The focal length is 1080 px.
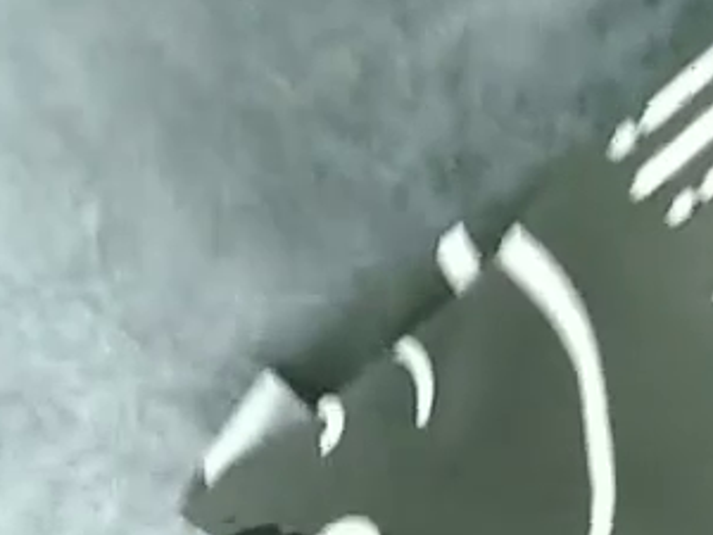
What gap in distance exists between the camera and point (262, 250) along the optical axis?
16.3 centimetres

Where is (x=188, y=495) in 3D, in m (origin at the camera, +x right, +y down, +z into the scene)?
(-0.027, 0.037, 0.171)

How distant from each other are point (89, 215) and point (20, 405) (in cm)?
3.3

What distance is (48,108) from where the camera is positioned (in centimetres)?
15.6

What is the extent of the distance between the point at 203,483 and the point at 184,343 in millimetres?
23

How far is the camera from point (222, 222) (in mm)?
162

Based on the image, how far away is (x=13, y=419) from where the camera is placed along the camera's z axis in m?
0.169

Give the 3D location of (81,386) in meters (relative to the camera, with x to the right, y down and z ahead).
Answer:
(-0.043, 0.019, 0.167)

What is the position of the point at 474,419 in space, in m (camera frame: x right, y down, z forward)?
(0.016, 0.021, 0.146)

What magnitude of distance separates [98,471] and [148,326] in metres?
0.026

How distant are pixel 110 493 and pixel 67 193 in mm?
49

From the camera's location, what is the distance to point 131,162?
0.159 meters

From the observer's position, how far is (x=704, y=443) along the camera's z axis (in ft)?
0.470

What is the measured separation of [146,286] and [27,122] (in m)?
0.029

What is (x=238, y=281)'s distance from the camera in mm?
164

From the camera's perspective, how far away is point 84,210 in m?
0.160

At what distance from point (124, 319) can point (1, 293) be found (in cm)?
1.9

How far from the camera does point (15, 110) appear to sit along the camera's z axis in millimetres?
156
